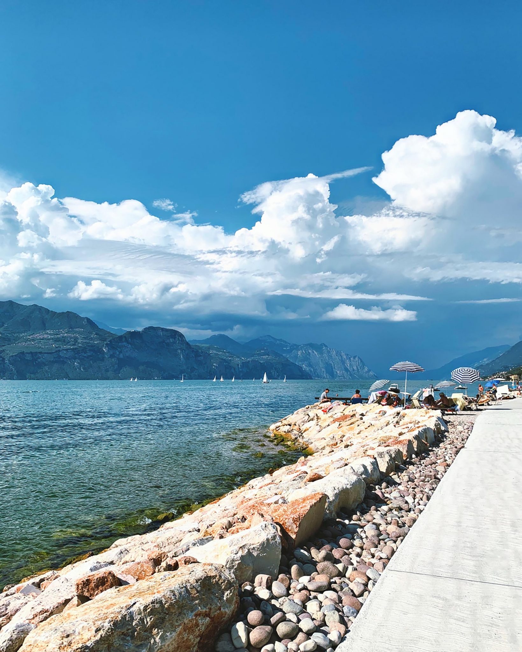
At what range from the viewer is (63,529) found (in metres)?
11.0

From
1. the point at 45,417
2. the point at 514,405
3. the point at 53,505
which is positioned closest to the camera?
the point at 53,505

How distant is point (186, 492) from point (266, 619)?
1153 centimetres

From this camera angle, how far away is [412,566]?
4680 mm

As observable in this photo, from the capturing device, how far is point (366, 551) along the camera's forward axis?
5367 millimetres

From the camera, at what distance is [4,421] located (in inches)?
1404

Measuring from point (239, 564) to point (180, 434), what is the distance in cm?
2485

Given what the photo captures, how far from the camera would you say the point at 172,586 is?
337 centimetres

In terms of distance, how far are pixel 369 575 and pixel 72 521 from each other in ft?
31.8

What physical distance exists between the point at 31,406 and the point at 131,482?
43.8 meters

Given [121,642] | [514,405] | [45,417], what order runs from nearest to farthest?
[121,642], [514,405], [45,417]

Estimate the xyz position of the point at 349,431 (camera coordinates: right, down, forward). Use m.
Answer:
(4.53, 5.41, 22.23)

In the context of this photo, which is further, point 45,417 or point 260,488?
point 45,417

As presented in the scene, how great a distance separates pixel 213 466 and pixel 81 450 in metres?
8.18

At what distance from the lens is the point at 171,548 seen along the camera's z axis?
19.6 feet

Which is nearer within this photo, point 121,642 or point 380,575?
point 121,642

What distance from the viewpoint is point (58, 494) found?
14.2 meters

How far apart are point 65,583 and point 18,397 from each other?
259 ft

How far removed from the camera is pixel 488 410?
84.1 ft

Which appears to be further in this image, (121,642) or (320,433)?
(320,433)

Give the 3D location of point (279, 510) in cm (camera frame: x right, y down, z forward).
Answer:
(25, 241, 567)

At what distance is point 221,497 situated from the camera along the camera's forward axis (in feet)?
41.5

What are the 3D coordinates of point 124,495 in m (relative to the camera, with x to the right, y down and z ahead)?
(-4.42, 5.51, 14.09)
